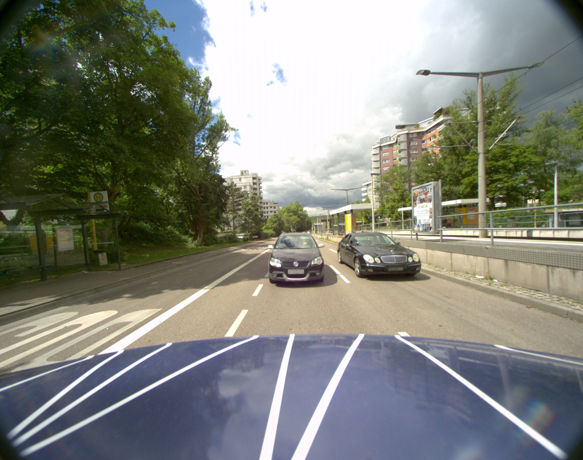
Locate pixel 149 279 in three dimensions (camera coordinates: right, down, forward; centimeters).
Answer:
(-539, 178, 772)

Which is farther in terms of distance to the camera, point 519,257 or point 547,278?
point 519,257

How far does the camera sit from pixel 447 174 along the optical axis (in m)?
36.8

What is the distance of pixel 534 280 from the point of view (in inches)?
162

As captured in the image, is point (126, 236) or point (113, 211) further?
point (126, 236)

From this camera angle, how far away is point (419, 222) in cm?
803

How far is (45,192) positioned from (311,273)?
12.0m

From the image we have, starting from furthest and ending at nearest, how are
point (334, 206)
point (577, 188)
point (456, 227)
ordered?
point (334, 206), point (577, 188), point (456, 227)

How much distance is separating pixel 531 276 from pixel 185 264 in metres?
12.3

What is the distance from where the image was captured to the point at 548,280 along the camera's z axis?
389 cm

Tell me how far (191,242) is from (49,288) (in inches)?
665

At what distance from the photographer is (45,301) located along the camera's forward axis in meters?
5.12

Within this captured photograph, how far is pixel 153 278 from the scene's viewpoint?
7886 millimetres

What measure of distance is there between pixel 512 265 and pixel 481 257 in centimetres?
73

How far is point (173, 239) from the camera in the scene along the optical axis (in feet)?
71.4

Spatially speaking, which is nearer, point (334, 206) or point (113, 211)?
point (113, 211)

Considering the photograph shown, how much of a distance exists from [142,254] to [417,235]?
18.0 meters

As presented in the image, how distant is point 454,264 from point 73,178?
17.2 m

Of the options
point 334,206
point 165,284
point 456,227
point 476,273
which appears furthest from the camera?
point 334,206

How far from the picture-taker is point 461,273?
234 inches

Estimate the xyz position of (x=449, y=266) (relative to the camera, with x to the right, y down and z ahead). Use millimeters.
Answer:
(4912, 1053, 6397)

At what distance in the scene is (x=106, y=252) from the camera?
10.8 metres

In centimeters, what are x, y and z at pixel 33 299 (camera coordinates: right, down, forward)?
(-687, 179, 542)
